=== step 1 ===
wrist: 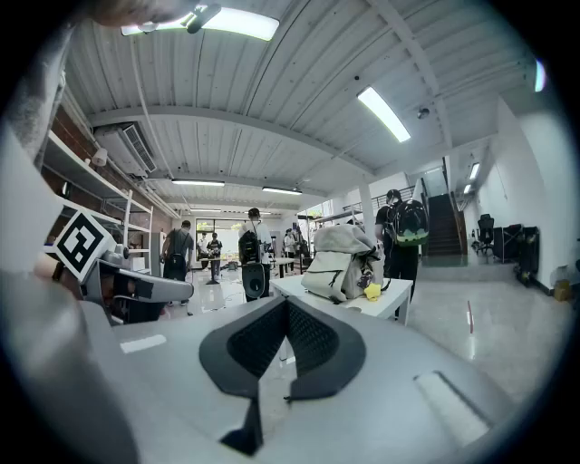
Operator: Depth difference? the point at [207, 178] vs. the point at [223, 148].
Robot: 73cm, approximately.
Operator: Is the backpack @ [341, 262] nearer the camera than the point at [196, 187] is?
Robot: Yes
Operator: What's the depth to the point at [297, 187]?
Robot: The depth is 404cm.
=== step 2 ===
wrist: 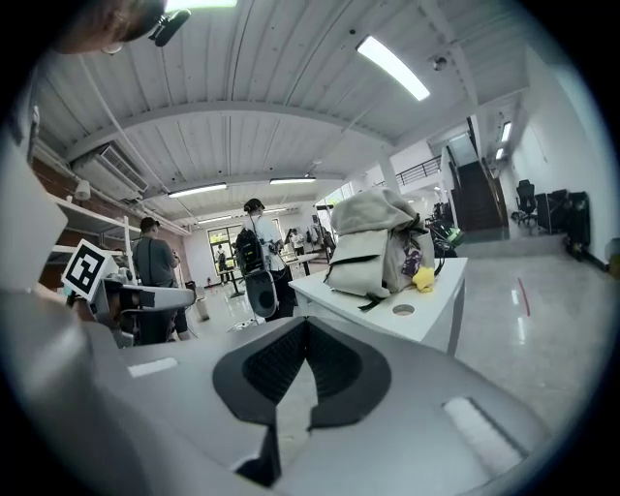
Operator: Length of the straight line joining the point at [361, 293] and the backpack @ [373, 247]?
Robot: Somewhere around 15cm.
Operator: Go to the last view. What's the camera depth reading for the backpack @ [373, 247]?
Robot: About 41cm from the camera.
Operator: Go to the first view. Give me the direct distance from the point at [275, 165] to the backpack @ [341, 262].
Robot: I'd say 298cm.
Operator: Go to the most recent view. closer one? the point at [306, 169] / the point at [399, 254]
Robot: The point at [399, 254] is closest.
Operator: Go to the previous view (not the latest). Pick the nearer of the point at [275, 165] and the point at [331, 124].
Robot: That's the point at [331, 124].
